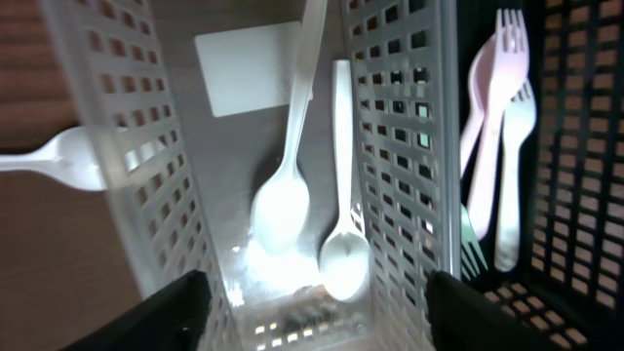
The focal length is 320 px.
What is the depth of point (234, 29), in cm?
17.7
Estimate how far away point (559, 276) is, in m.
0.222
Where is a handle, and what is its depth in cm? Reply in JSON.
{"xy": [508, 227], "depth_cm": 23.9}
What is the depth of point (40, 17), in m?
0.158
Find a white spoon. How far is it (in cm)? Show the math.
Pixel: (343, 257)
Edge pixels: (344, 60), (344, 300)
Size in the image = 300 - 60 = 240 px
Actual size ≈ 16.8 cm
Depth = focal length * actual size / size in the image = 320 * 16.8 / 240 = 22.4 cm
